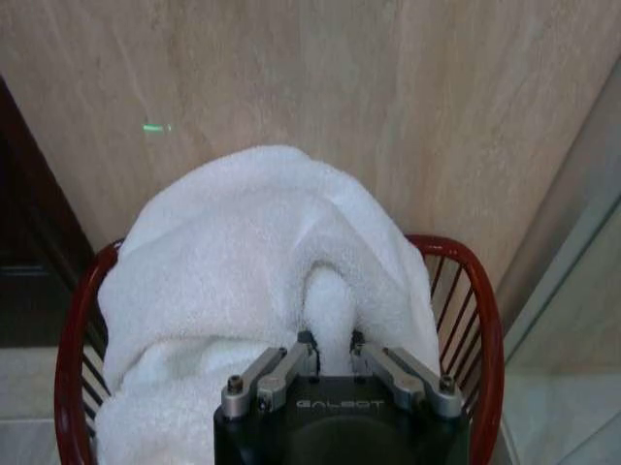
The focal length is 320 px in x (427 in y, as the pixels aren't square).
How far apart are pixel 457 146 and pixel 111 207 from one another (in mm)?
310

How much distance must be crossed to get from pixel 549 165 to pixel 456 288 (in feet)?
0.426

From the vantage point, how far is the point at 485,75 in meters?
0.227

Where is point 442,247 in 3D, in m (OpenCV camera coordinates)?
(0.127, 0.008, 0.307)

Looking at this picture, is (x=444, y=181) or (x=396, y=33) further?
(x=444, y=181)

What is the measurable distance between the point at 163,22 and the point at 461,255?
0.294 metres

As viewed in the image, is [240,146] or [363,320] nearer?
[363,320]

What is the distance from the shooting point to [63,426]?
24.7 centimetres

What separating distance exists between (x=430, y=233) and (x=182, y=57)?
0.244 meters

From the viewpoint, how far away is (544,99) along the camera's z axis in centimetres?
23.7

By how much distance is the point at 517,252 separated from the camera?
0.314 m

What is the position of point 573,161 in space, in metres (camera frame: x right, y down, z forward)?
(0.212, -0.046, 0.252)

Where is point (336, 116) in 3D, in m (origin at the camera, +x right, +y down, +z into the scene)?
(0.018, -0.070, 0.243)

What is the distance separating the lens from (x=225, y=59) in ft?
0.716

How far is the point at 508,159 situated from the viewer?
266 mm

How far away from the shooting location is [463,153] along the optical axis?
0.861 feet

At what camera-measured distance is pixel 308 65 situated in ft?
0.727

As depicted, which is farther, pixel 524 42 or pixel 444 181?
pixel 444 181

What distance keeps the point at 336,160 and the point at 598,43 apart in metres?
0.192

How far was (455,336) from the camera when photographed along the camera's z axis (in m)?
0.394

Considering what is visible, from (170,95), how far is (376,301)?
185 millimetres
